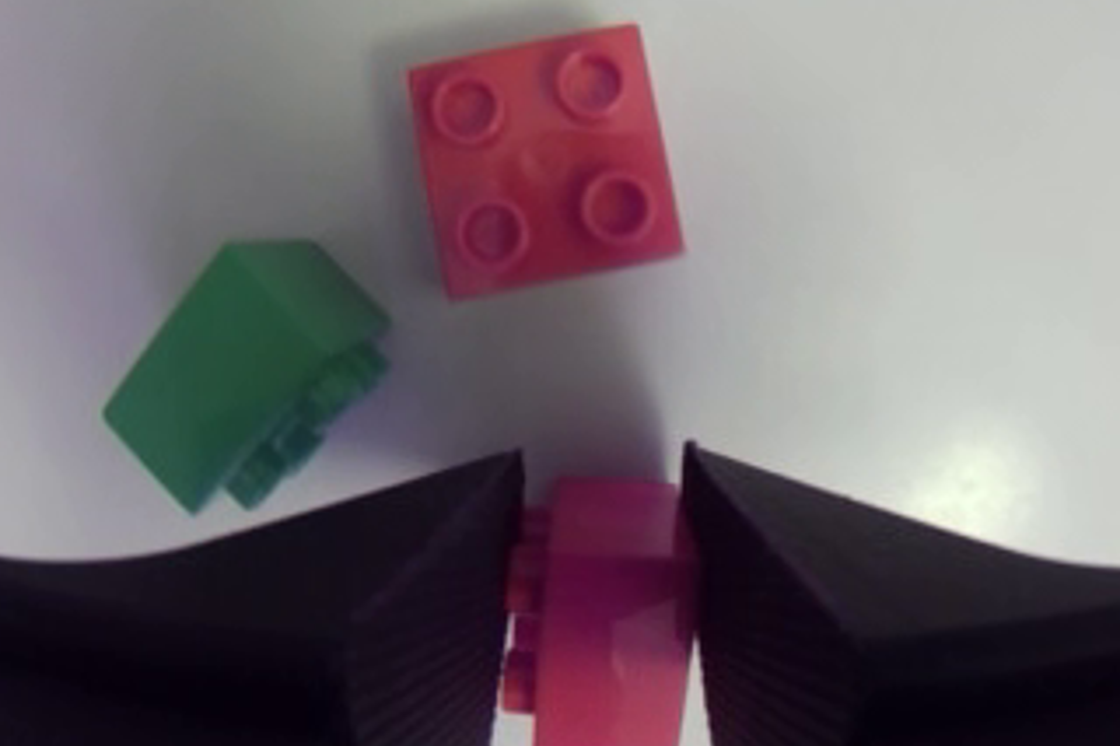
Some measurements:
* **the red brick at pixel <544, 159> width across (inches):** 1.2
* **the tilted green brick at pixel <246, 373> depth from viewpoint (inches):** 3.5
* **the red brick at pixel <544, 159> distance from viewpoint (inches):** 4.0
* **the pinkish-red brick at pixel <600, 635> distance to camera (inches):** 3.4
